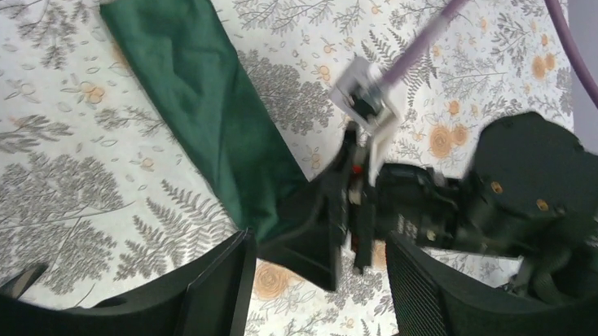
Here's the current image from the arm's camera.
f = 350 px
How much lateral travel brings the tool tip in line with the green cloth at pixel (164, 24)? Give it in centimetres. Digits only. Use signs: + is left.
+13.1

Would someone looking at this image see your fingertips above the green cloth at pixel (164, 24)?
no

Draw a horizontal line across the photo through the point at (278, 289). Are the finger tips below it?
no

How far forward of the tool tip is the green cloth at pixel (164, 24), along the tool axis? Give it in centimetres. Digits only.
21.1

